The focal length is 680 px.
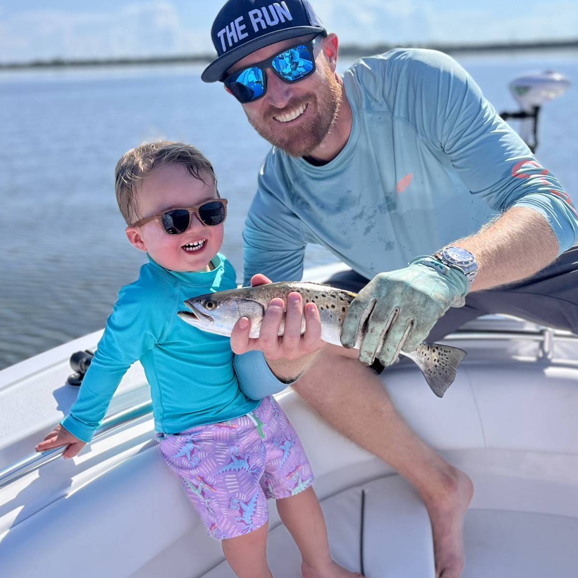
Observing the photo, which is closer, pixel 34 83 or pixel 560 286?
pixel 560 286

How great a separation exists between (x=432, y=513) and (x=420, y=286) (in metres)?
1.20

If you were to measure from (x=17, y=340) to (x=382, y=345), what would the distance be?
245 inches

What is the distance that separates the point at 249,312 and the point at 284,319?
0.10 meters

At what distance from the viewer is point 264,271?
277cm

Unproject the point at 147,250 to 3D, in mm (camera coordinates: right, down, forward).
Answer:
(-439, -119, 2136)

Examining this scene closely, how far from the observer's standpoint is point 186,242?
6.83 ft

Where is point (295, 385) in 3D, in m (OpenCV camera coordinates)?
(0.03, 0.37, 2.58)

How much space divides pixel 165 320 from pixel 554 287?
1.42m

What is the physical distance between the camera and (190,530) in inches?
87.9

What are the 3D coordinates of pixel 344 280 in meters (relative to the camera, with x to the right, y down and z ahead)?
(0.25, -0.04, 3.00)

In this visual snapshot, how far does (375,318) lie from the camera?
1.73m

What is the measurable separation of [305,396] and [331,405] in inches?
4.1

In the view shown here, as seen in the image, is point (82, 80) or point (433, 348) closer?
point (433, 348)

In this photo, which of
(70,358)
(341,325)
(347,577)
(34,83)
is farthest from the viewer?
(34,83)

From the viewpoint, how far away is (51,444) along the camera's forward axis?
2.06 meters

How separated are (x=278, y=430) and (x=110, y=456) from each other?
1.81 ft

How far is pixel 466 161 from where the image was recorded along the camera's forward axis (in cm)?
245

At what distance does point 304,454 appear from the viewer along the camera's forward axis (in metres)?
2.31

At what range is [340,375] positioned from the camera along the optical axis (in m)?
2.56

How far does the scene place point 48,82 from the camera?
221 ft

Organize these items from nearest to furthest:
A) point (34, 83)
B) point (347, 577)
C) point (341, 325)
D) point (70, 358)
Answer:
point (341, 325) → point (347, 577) → point (70, 358) → point (34, 83)

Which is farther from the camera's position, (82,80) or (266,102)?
(82,80)
